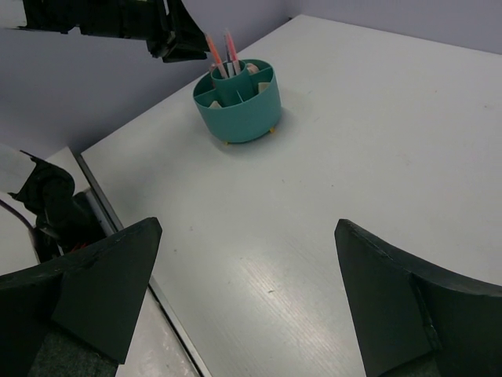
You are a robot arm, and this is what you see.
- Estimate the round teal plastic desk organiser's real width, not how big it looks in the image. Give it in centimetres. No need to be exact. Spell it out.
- Fourteen centimetres
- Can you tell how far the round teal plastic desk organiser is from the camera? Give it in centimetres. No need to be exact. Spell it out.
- Fifty centimetres
